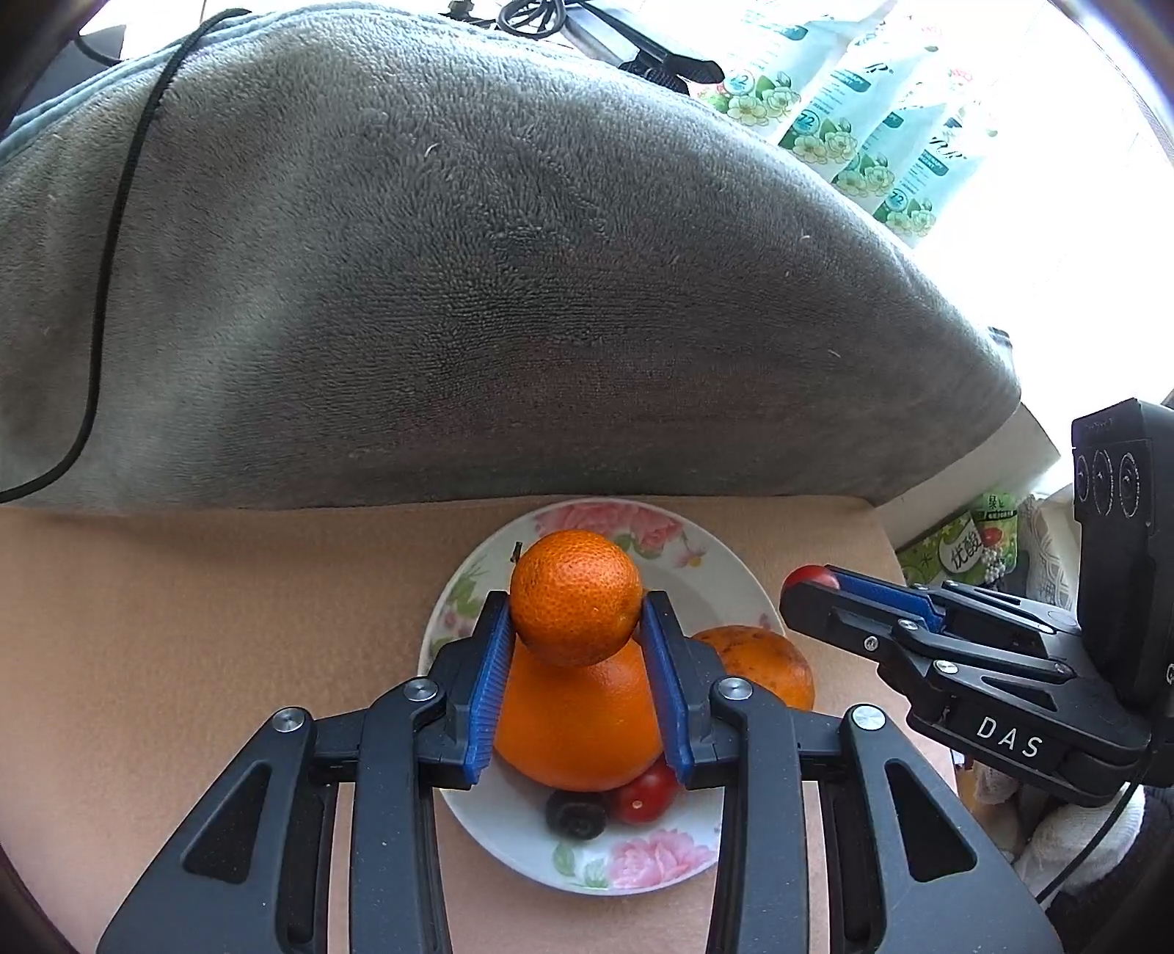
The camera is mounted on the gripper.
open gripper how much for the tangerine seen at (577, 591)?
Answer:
approximately 3.3 centimeters
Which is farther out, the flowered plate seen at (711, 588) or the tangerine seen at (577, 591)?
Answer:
the flowered plate
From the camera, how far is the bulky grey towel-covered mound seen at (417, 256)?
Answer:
approximately 8.4 centimeters
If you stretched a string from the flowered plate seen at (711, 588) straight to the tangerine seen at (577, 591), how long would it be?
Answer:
approximately 13.9 centimeters
